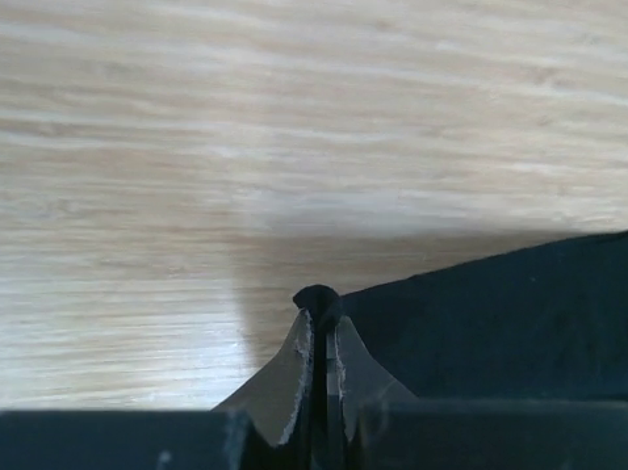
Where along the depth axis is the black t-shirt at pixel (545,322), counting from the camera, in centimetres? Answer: 30.6 centimetres.
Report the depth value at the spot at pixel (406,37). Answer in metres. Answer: 0.271 metres.
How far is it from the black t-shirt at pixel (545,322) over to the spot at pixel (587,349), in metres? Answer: 0.035 metres.
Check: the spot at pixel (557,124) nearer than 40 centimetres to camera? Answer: Yes.
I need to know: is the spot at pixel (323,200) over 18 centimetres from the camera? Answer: Yes.
